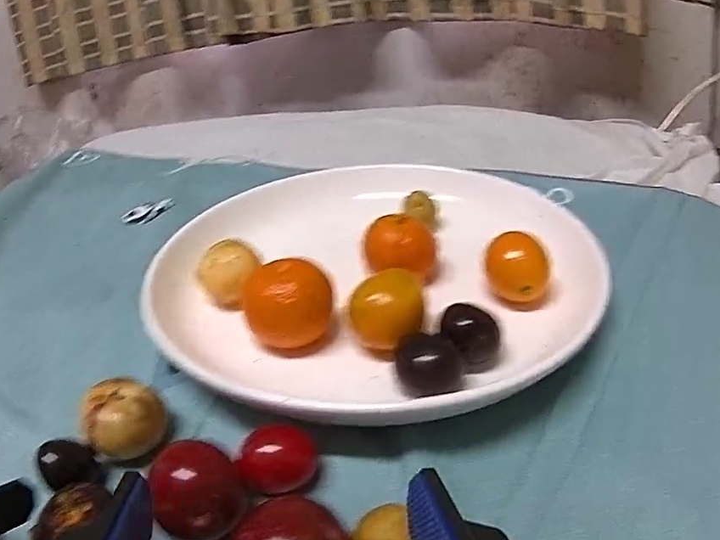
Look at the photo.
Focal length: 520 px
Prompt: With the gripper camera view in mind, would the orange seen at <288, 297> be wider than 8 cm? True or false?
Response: False.

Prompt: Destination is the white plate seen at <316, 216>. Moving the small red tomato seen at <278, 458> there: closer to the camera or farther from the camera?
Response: Farther.

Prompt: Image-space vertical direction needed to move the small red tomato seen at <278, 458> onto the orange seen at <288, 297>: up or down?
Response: Up.

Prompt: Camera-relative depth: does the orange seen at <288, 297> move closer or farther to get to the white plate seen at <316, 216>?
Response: Farther.

